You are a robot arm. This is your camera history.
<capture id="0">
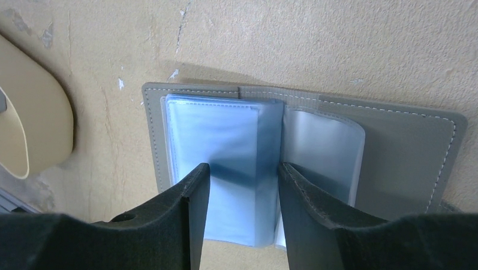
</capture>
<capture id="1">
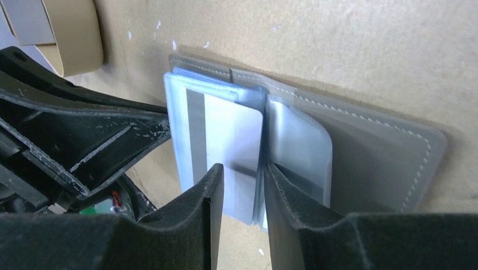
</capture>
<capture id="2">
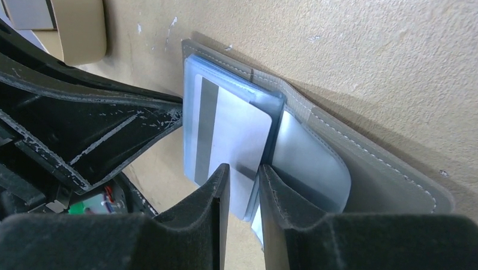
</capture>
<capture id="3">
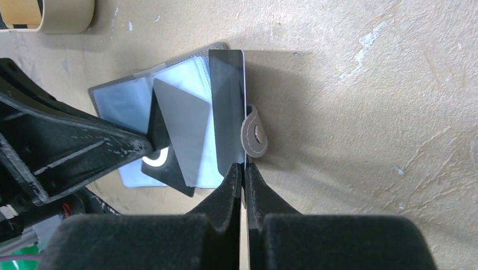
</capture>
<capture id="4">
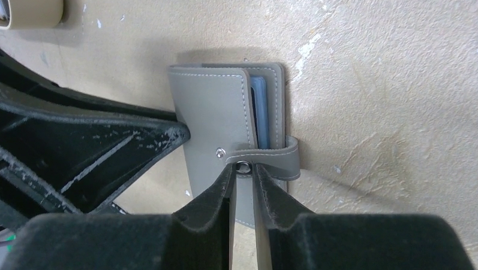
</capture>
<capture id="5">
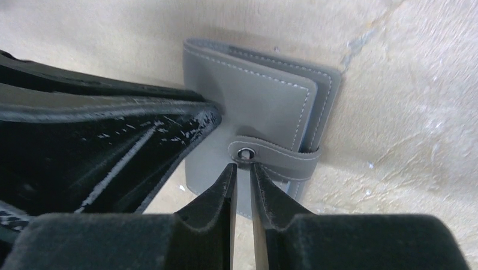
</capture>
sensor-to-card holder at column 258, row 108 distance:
13 cm.
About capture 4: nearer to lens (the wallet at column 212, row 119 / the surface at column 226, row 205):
The surface at column 226, row 205.
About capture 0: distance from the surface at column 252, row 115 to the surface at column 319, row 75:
4 cm.
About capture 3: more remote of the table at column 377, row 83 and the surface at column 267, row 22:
The surface at column 267, row 22.
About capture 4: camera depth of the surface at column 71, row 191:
15 cm.
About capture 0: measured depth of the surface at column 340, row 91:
12 cm.
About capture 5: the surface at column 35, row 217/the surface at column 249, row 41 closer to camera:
The surface at column 35, row 217.
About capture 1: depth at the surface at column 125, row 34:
24 cm.
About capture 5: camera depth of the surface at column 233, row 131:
15 cm.
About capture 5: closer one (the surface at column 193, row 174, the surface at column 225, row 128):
The surface at column 225, row 128.
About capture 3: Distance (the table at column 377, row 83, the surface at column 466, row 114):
4 cm.
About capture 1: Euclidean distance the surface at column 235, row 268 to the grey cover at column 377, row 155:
19 cm.
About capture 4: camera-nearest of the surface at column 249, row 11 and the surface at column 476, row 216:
The surface at column 476, row 216.
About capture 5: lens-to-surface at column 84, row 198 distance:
10 cm.
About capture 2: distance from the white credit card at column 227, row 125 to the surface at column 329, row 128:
6 cm.
